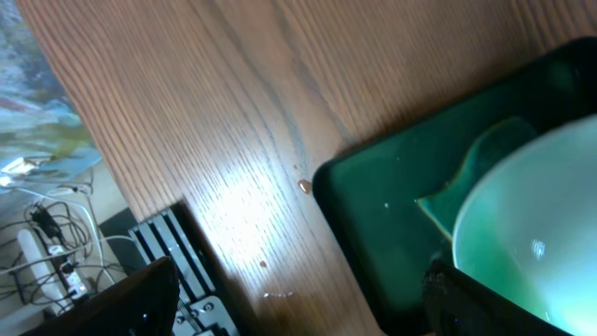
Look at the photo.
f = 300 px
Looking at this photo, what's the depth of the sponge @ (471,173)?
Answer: 274 mm
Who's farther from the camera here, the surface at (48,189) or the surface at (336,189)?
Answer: the surface at (48,189)
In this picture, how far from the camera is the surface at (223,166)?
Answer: 329 mm
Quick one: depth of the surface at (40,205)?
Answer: 1311 mm
